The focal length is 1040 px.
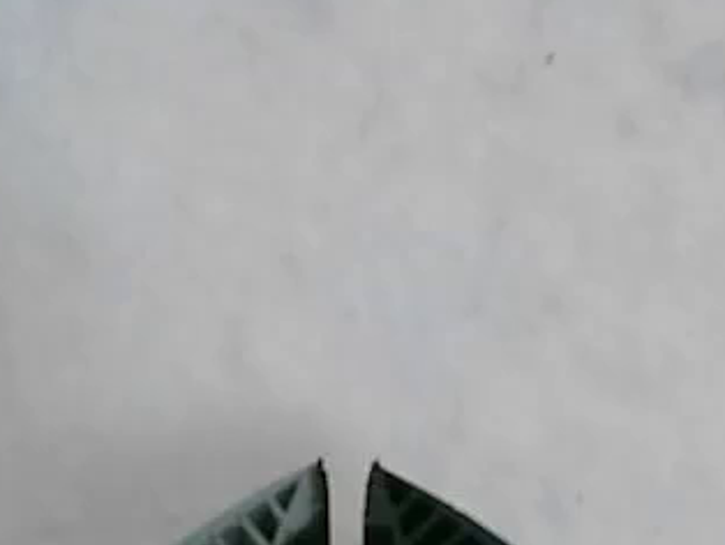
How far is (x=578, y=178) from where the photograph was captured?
173mm

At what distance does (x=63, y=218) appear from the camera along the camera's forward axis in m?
0.19

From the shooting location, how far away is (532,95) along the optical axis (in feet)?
0.58

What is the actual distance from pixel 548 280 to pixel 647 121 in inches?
1.24

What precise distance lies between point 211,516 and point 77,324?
0.137 feet

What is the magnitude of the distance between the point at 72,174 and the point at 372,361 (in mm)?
65

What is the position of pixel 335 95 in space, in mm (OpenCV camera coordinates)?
(-5, -31, 183)

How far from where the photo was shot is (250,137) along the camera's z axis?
0.608 ft

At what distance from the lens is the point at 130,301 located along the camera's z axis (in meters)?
0.18

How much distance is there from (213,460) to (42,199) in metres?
0.06

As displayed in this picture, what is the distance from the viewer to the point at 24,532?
0.18m

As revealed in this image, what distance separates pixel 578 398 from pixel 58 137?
10.4cm

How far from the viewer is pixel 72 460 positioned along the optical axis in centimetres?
17.8

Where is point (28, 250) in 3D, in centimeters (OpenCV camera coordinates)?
(-6.0, -0.4, 18.9)

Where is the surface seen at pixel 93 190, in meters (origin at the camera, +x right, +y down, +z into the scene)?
(-0.048, -0.015, 0.189)

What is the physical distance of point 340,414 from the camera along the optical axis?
0.17 m

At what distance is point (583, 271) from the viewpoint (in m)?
0.17

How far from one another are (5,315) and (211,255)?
39 millimetres
